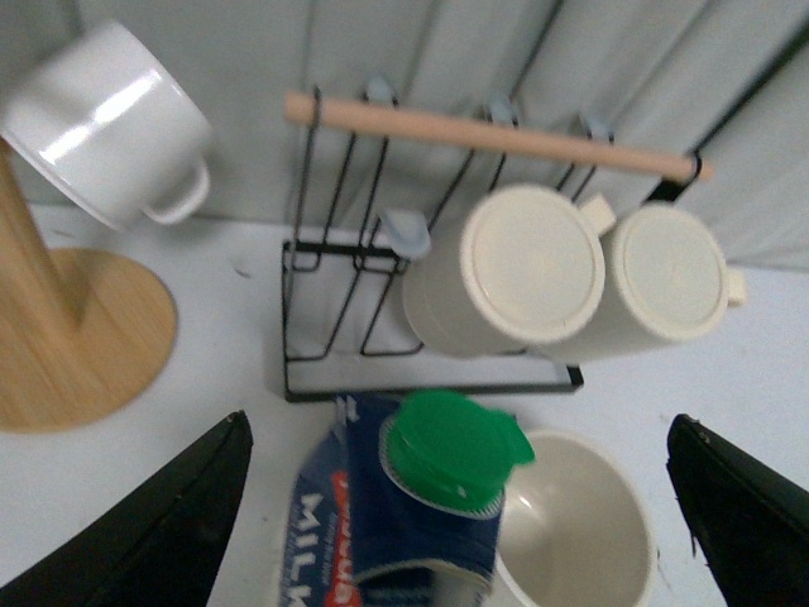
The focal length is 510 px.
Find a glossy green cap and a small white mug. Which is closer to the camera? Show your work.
Glossy green cap: pixel (455, 452), depth ≈ 11.5 cm
Small white mug: pixel (106, 120), depth ≈ 20.8 cm
Depths: 11.5 < 20.8
Closer: glossy green cap
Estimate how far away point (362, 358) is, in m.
0.350
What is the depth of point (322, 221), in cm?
40.0
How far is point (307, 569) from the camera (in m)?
0.163
